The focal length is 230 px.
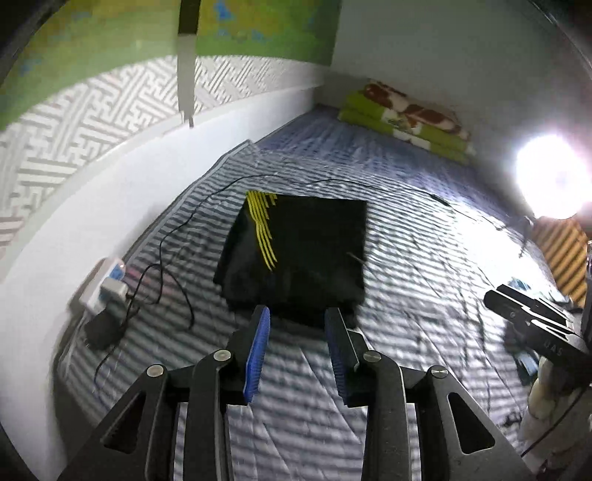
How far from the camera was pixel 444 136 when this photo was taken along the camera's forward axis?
0.98 meters

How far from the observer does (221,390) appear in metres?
0.06

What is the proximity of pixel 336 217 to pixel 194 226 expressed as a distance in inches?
11.59

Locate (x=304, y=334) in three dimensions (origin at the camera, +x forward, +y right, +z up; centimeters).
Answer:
(32.5, 1.1, -12.0)

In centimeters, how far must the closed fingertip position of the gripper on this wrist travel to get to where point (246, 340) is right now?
4.6

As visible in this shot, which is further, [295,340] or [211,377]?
[295,340]

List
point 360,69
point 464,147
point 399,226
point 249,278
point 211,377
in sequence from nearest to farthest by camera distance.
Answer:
1. point 211,377
2. point 249,278
3. point 399,226
4. point 464,147
5. point 360,69

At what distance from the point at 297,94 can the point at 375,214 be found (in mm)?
887

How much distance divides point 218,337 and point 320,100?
1.67 metres

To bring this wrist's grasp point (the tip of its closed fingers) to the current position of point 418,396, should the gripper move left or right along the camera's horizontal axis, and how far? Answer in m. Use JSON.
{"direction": "right", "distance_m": 0.046}

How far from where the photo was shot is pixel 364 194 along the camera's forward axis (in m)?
0.60

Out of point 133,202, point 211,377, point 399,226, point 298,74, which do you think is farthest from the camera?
point 298,74

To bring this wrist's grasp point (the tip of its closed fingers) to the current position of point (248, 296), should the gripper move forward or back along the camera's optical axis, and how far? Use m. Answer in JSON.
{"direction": "forward", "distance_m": 0.167}

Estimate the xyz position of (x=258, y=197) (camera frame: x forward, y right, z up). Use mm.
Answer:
(435, -77, 110)

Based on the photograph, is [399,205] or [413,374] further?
[399,205]

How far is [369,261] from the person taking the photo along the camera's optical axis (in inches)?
17.19

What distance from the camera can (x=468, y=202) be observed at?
0.70 m

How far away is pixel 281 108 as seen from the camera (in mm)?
899

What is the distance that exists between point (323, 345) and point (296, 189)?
1.320 ft

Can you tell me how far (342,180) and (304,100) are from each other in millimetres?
842

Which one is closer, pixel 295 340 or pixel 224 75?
pixel 295 340

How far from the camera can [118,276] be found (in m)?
0.32

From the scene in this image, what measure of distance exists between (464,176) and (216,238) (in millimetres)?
1192

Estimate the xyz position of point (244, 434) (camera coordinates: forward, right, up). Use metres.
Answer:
(0.217, -0.066, -0.229)

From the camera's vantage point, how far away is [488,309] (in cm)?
36.8

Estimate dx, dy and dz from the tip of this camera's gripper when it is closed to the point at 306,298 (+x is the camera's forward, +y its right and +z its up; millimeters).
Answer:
(171, 13, -26)

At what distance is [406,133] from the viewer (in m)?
1.06
